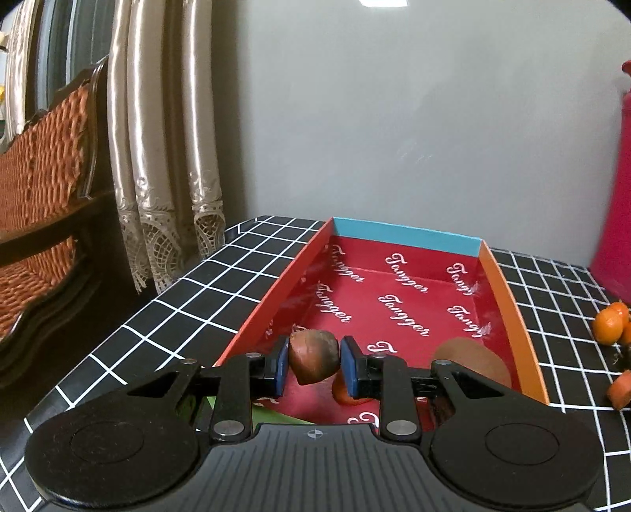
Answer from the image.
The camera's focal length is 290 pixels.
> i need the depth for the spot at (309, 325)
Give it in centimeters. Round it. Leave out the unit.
25
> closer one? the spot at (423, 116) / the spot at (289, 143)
spot at (423, 116)
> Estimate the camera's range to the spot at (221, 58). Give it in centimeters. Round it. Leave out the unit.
44
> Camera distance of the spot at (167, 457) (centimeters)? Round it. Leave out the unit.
5
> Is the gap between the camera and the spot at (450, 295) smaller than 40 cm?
Yep.
